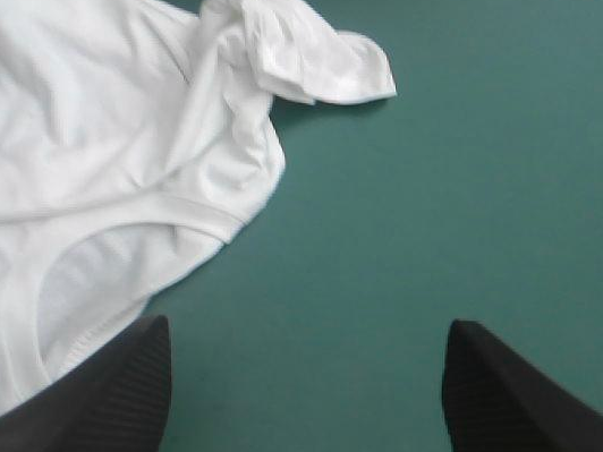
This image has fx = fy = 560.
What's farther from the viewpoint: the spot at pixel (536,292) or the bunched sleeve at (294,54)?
The spot at pixel (536,292).
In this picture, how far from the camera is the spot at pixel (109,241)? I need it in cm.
38.0 cm.
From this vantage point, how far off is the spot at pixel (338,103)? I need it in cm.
46.0 cm.
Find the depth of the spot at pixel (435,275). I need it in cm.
44.8 cm.
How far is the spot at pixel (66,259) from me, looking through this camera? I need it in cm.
36.9 cm.
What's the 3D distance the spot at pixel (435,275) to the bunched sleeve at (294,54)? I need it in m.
0.204 m.
